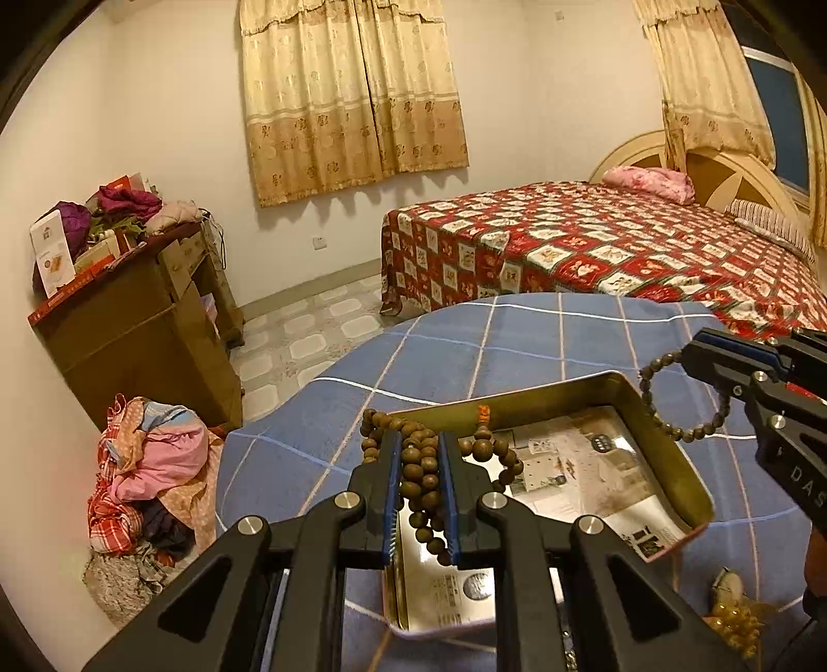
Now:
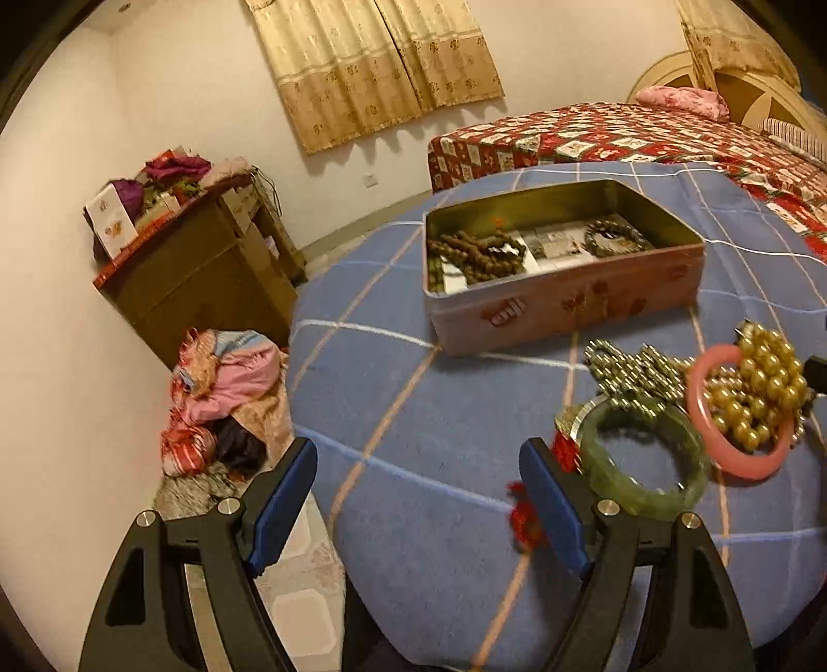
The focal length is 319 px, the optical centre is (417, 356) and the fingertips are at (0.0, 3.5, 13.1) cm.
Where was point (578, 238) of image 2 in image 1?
[564, 451]
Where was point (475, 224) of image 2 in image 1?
[438, 417]
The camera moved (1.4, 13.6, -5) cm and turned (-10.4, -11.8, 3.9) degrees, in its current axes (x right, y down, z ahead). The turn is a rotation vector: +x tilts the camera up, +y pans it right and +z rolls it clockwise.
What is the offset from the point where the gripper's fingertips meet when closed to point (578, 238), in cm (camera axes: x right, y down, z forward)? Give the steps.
Match in image 1: (564, 451)
Lens distortion: too large to triangulate
Estimated depth: about 25.6 cm
Right of the camera: about 15.1 cm
Down from the camera: about -11.1 cm
Offset = (right, down, depth) - fingertips = (15.1, -11.1, 25.6) - (0.0, 3.5, 13.1) = (15.1, -14.6, 12.5) cm
Is that point where the fingertips would close? no
